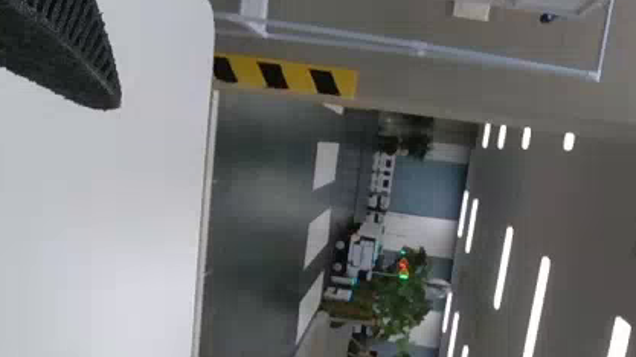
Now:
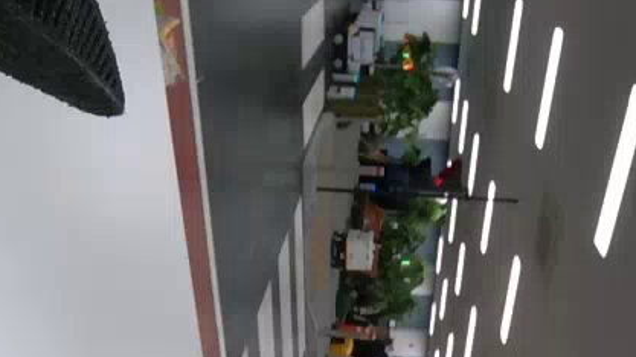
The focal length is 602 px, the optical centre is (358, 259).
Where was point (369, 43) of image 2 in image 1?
[369, 251]
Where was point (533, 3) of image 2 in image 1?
[523, 232]
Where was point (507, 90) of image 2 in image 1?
[496, 308]
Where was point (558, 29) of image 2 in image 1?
[546, 258]
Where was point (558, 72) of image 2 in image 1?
[546, 296]
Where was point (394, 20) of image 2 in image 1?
[393, 233]
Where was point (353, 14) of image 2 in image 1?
[356, 224]
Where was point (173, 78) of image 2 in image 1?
hidden
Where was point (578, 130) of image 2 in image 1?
[565, 353]
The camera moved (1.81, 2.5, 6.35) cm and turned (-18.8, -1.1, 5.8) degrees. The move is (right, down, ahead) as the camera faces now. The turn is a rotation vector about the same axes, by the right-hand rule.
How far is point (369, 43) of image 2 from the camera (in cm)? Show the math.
Same point in image 1: (369, 251)
Lens distortion: small
With the camera's turn undone = (369, 251) rotated by (18.8, 1.1, -5.8) degrees = (370, 44)
Parallax in x = 370 − 369 = 1 px, too small to triangulate
Depth by eye ≈ 930.3 cm
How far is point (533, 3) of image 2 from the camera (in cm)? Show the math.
Same point in image 1: (523, 232)
Lens distortion: small
With the camera's turn undone = (523, 232) rotated by (18.8, 1.1, -5.8) degrees = (534, 4)
Parallax in x = 534 − 533 = 1 px, too small to triangulate
Depth by eye ≈ 735.9 cm
